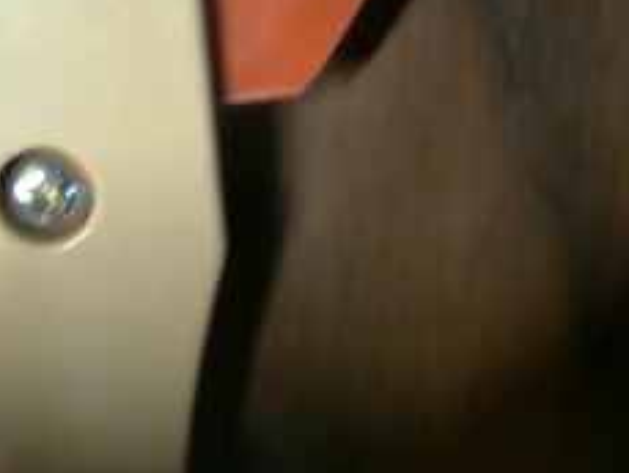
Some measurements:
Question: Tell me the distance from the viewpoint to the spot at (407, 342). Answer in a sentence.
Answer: The distance from the camera to the spot at (407, 342) is 10.9 centimeters.

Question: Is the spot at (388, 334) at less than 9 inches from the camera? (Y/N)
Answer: Y

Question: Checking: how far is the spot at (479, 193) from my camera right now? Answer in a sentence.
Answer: The depth of the spot at (479, 193) is 10.4 centimeters.

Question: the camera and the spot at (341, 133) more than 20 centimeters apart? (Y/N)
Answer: N

